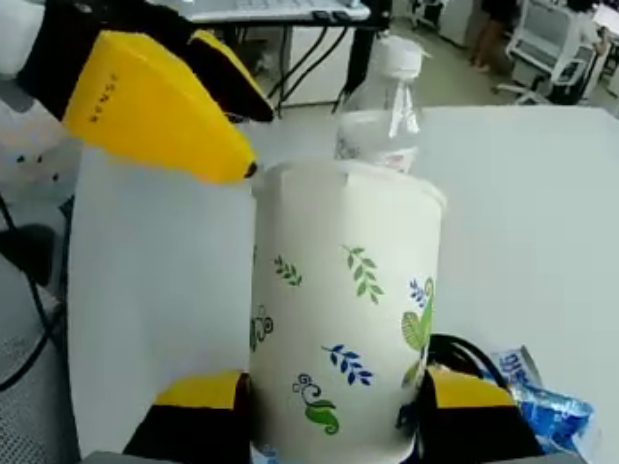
farther object (the spot at (175, 364) | the spot at (88, 156)):
The spot at (88, 156).
pixel of the white paper cup:
(345, 313)
the spot at (553, 102) to the spot at (578, 74) dist:
15.2 inches.
